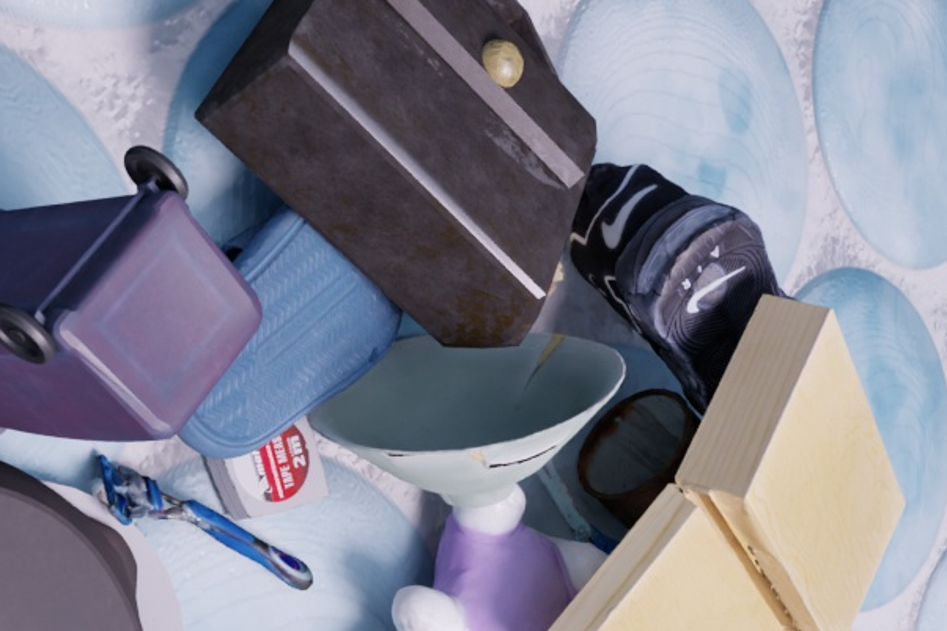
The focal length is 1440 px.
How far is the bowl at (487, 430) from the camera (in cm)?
77.8
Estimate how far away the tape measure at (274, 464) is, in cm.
76.8
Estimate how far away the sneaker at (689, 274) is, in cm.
92.3
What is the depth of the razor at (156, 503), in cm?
74.3
